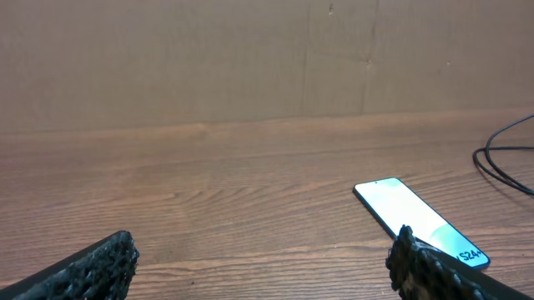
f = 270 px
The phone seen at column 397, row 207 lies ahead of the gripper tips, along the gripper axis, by 8.3 inches.
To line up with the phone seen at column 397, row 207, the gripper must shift right.
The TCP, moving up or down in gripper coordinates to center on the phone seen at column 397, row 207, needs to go 5.9 inches down.
